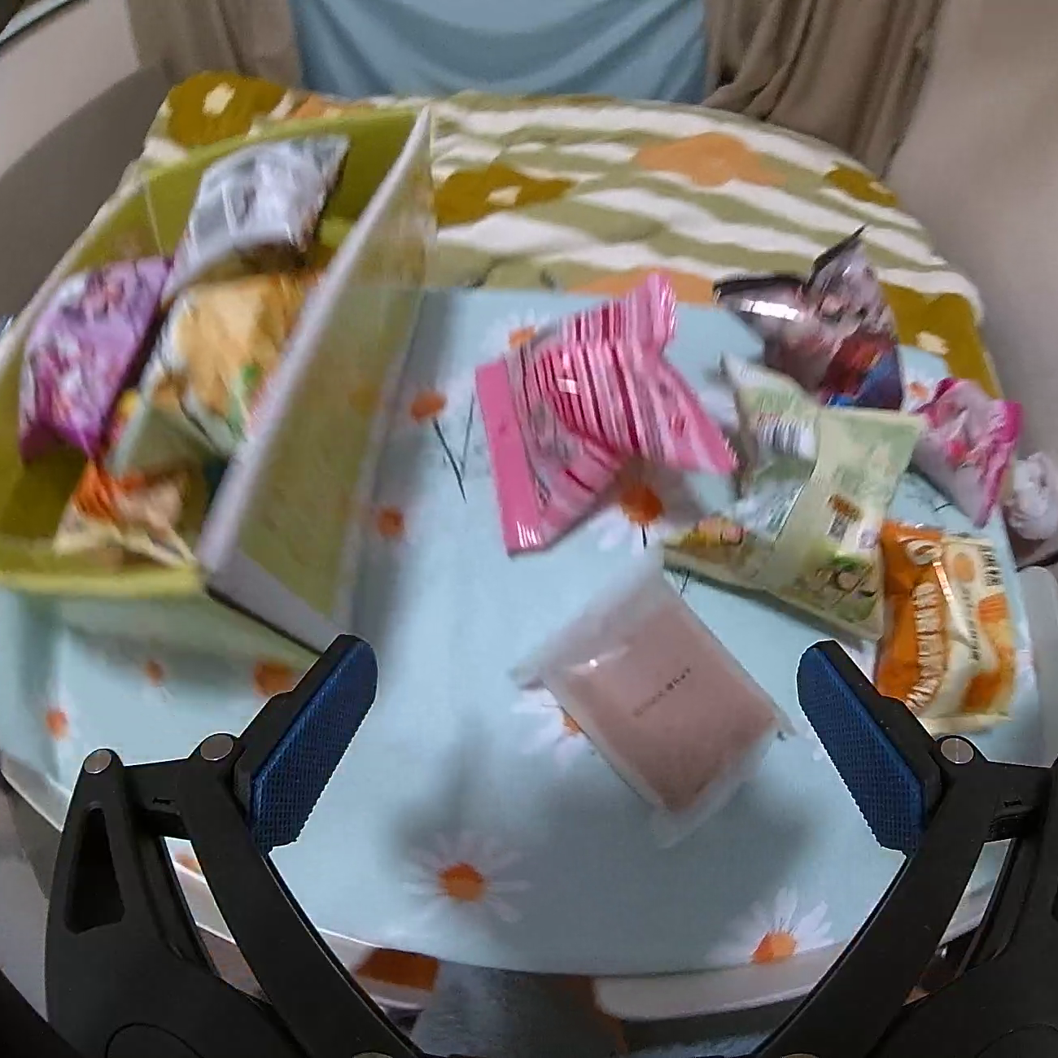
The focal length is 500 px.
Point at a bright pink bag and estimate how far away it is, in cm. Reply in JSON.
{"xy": [601, 407], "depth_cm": 20.6}
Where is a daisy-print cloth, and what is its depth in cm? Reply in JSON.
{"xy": [462, 652], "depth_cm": 21.5}
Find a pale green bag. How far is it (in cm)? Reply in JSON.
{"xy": [812, 504], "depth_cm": 18.1}
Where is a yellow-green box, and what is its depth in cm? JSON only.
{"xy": [299, 456], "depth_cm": 14.5}
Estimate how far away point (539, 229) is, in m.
0.610
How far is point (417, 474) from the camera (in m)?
0.253
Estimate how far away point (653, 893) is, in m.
0.166
